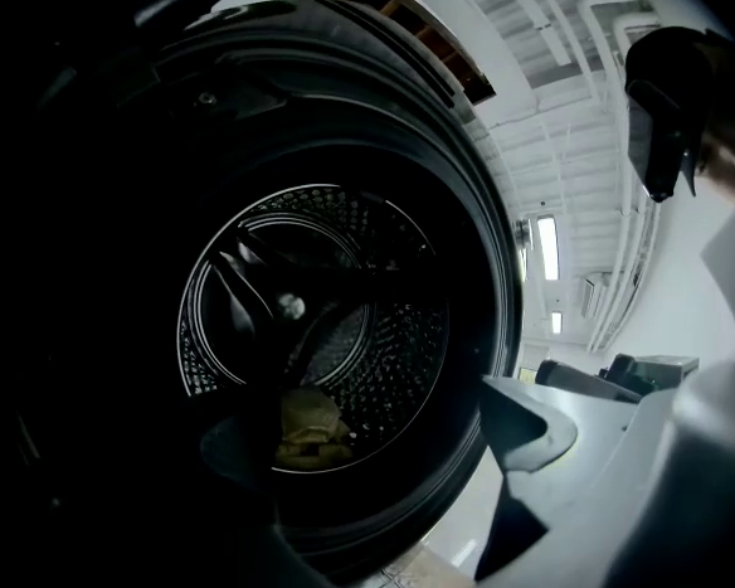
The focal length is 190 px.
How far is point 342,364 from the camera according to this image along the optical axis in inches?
21.98

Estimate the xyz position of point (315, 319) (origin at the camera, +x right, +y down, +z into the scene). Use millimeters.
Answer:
(-150, 72, 536)

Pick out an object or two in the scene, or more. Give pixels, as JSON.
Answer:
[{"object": "crumpled yellowish cloth", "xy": [307, 424]}]

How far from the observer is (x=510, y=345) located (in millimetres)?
253

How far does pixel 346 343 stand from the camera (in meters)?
0.56

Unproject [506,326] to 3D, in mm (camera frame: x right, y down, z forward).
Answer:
(205, 50, 239)

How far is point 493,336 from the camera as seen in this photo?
230 millimetres

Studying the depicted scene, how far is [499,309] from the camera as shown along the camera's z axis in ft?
0.74

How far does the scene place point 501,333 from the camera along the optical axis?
0.23 metres

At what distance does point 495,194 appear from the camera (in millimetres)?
199

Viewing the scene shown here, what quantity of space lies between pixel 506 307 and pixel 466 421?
0.563 ft

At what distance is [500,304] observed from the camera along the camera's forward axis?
0.23 m
